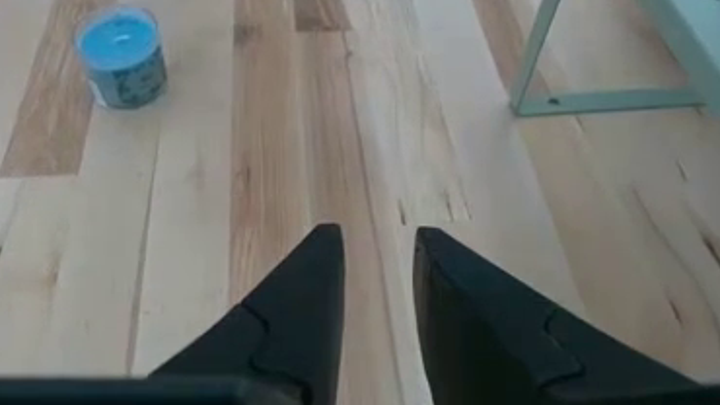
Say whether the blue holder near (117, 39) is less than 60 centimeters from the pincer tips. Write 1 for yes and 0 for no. 1
